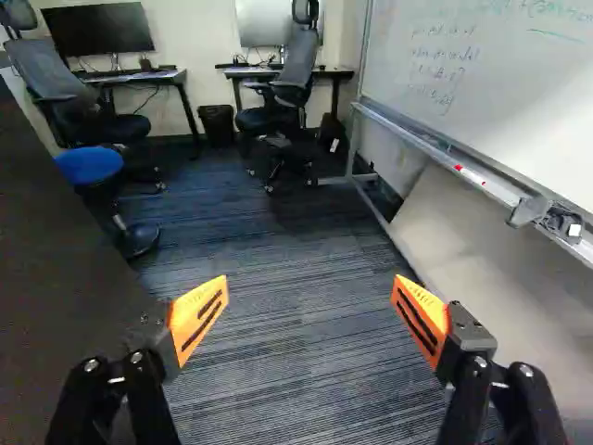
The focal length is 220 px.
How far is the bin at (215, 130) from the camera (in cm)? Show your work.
Actual size ≈ 44.5 cm
Endpoints: (215, 105), (215, 146)
Apparent size = 146 - 105 = 41 px
Depth = focal length * actual size / apparent size = 220 * 44.5 / 41 = 238.8 cm
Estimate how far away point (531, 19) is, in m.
0.511
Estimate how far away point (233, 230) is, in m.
1.523
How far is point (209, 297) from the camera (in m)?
0.162
